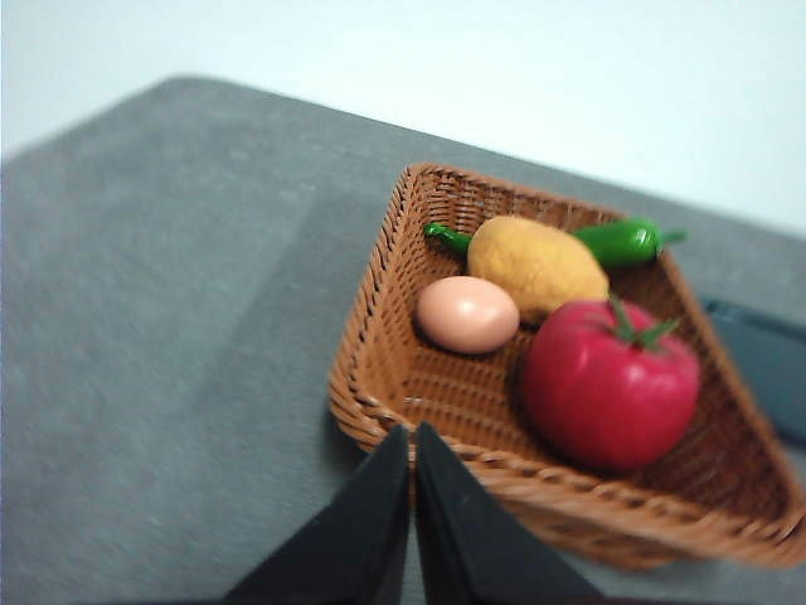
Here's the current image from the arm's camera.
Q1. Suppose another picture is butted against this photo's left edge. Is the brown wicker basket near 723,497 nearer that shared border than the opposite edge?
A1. no

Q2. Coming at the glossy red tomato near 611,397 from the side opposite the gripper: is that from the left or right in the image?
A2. right

